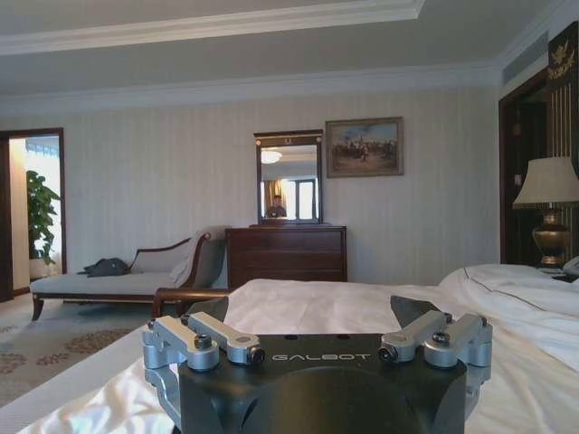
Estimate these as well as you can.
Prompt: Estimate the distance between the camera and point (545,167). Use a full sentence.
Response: From the lens, point (545,167) is about 2.20 m away.

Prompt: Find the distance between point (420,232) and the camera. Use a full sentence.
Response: Measured from the camera, point (420,232) is 3.50 m away.

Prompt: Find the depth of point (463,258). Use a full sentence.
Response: As far as I can tell, point (463,258) is 3.44 m from the camera.

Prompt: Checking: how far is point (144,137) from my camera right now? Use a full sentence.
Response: Point (144,137) appears at a camera distance of 3.84 m.

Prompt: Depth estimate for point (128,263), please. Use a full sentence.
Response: Looking through the camera, point (128,263) is about 3.87 m away.

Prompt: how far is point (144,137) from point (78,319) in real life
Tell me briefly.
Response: Straight-line distance, point (78,319) to point (144,137): 1.94 m.

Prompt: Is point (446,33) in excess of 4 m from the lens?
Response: no

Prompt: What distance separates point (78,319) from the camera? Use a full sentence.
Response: From where the picture was taken, point (78,319) is about 3.26 m away.

